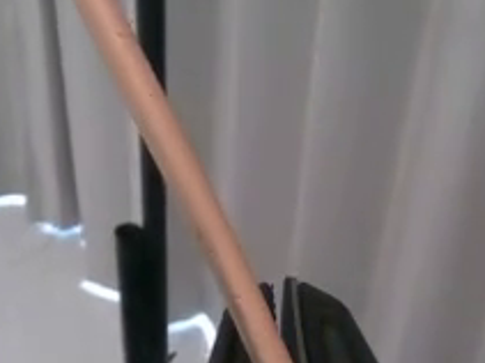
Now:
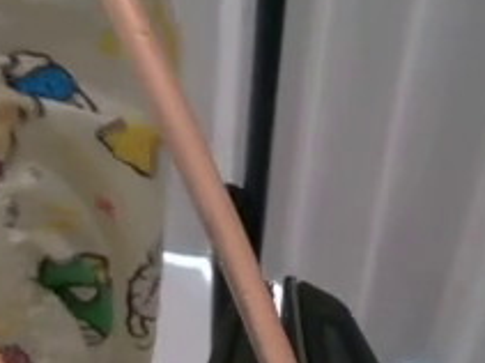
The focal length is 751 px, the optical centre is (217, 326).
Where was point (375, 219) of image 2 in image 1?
[296, 240]
